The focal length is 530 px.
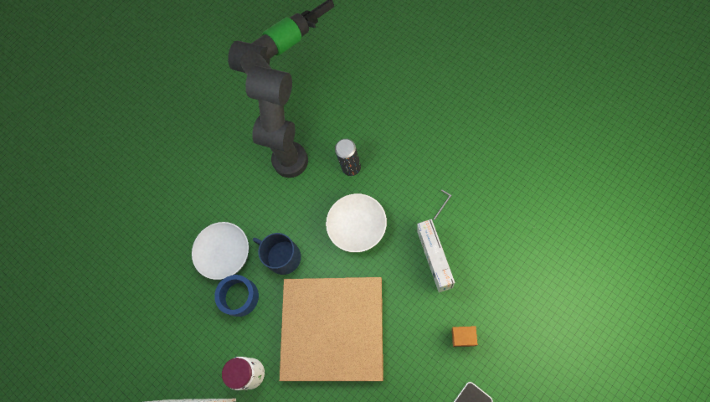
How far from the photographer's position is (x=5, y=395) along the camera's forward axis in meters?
1.360

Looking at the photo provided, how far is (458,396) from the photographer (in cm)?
122.7

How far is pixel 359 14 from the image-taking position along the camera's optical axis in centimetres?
160.4

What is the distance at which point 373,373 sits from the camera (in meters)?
1.249

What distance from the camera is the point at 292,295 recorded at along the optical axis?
1.330 m

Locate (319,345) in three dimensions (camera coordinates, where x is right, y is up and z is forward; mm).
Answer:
(-86, -350, 1283)

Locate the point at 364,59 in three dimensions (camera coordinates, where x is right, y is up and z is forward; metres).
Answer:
(0.028, 0.413, 1.551)

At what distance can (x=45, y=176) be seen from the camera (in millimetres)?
1552

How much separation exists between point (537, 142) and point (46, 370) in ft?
4.637

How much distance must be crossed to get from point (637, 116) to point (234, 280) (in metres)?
1.137

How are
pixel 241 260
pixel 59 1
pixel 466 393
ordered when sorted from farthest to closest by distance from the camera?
pixel 59 1 > pixel 241 260 > pixel 466 393

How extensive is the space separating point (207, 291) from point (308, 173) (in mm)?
410

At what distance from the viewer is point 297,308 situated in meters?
1.318

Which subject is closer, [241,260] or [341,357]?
[341,357]

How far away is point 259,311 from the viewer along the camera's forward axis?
4.436 ft

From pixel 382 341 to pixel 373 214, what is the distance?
321 millimetres

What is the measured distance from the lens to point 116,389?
1331mm

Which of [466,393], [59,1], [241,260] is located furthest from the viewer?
[59,1]

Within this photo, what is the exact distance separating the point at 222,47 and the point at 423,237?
871 millimetres

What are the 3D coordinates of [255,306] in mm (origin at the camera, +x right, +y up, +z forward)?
(-254, -269, 1356)

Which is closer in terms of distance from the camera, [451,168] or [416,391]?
[416,391]

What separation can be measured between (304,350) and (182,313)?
34.5 cm
